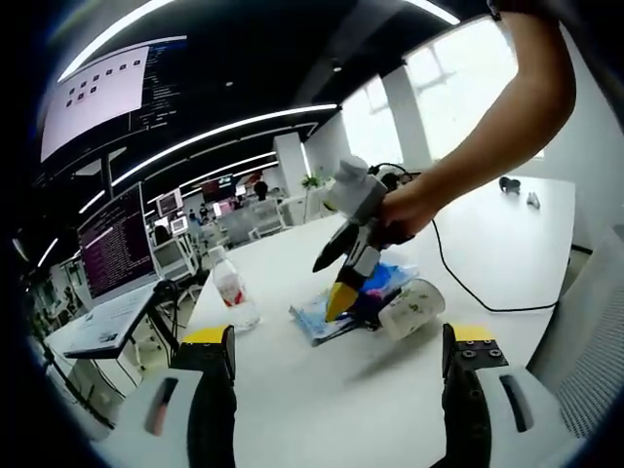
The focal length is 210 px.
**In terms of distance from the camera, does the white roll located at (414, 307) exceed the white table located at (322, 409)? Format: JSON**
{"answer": true}

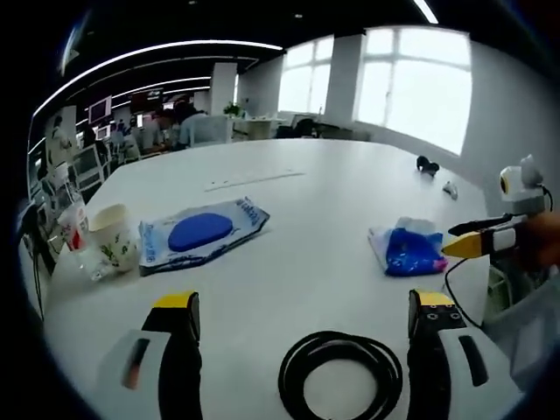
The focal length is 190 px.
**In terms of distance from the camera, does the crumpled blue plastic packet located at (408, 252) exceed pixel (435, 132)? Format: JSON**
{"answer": false}

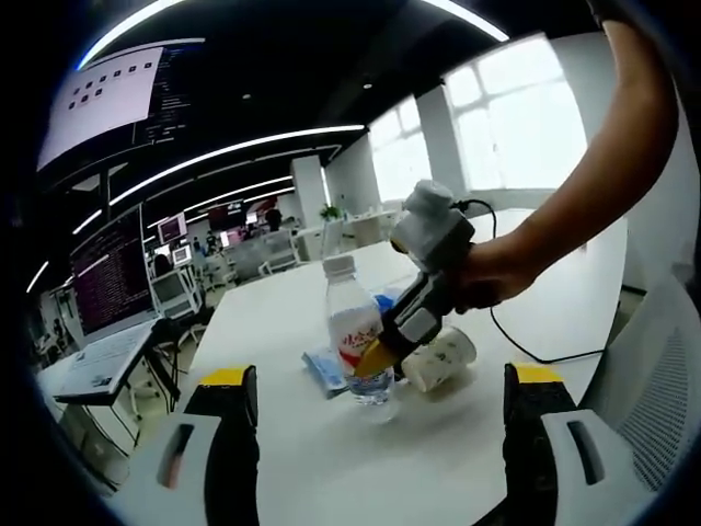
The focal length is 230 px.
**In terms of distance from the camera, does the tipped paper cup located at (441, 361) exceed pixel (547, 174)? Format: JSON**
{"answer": false}

